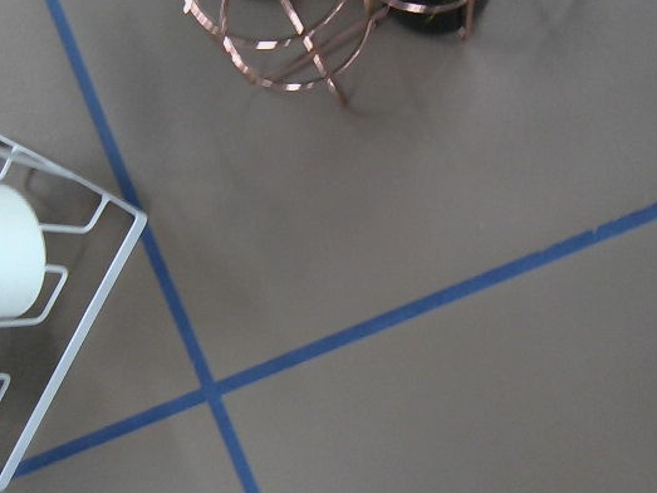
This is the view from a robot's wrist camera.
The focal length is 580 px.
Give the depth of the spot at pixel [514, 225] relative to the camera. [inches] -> 14.3 in
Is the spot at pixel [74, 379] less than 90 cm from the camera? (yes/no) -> Yes
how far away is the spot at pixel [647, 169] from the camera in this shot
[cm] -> 35.5 cm
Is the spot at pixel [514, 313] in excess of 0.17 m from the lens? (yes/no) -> Yes
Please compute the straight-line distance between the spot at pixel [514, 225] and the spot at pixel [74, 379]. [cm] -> 31.2 cm
